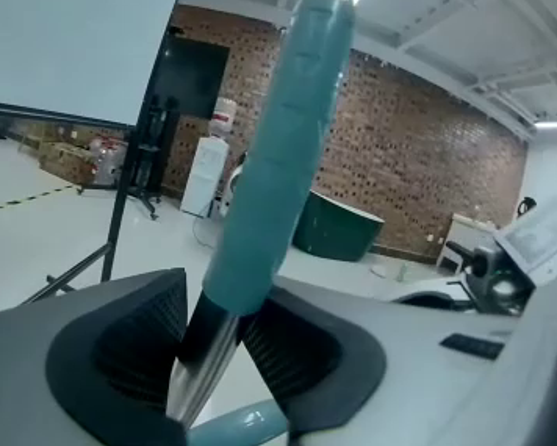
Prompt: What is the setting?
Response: It is an indoor room with a brick wall and a pale floor.

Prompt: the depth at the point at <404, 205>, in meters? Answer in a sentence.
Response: It's 3.33 m away.

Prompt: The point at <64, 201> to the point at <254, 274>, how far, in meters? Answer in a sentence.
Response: It comes to 2.22 m.

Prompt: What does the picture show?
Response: A gripper with black ribbed fingers holds an object with a teal handle and a metal end, in a large room with a brick wall.

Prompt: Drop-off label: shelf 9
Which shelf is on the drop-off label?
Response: The label says shelf 9.

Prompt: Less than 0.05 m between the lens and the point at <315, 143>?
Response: no

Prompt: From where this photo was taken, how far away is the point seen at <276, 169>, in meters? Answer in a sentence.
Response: The depth is 0.07 m.

